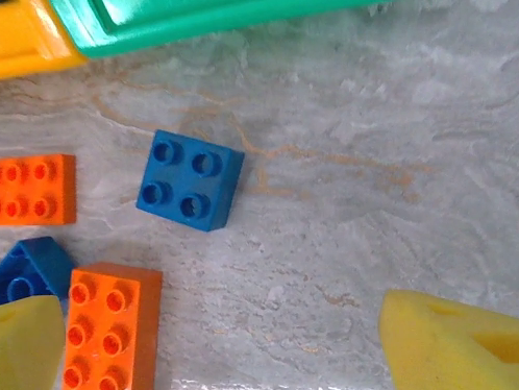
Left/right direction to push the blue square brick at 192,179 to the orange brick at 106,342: left.
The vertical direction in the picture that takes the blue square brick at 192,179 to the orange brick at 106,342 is down.
